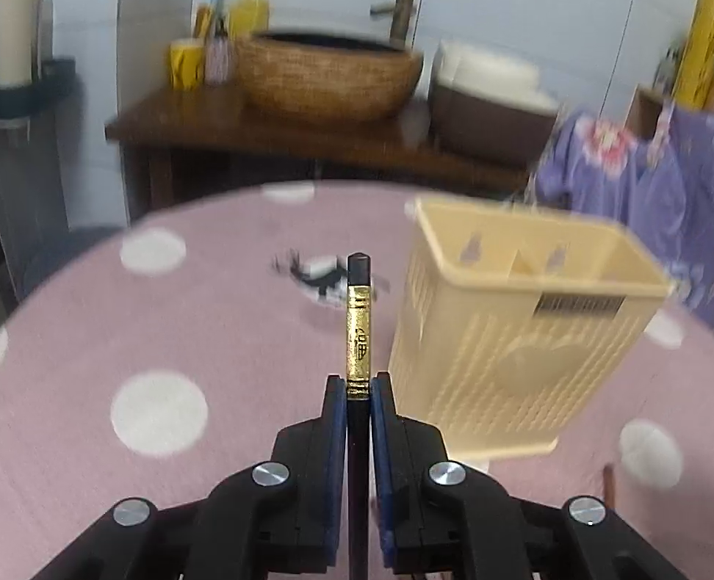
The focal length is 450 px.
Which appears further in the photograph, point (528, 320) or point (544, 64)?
point (544, 64)

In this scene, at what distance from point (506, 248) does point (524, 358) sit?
0.069 m

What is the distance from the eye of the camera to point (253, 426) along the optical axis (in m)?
0.283

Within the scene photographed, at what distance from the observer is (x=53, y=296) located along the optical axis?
341 mm

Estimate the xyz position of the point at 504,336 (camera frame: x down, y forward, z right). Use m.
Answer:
(0.023, 0.211, 0.072)

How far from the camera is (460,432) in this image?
26.8cm

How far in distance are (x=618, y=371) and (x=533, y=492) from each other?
178 mm

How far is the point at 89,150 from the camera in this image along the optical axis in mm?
788

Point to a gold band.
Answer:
(358, 324)

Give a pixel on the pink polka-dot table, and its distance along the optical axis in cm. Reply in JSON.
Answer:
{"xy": [79, 368], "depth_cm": 29.0}

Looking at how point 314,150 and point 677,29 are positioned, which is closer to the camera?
point 314,150

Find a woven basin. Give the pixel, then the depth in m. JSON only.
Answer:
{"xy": [329, 78], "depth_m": 0.695}

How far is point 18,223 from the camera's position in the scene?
2.260ft

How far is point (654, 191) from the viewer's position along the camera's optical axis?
0.763 metres

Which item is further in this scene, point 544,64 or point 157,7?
point 544,64

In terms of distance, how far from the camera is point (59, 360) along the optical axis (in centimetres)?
29.0

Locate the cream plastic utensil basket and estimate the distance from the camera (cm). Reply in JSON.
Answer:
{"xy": [520, 324], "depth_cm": 20.6}

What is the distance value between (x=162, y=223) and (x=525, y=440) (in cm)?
41.1

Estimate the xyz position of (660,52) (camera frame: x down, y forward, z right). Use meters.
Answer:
(-0.698, 0.975, 0.907)

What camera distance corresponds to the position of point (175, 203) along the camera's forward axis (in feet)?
2.712

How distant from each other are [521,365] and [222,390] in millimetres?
200
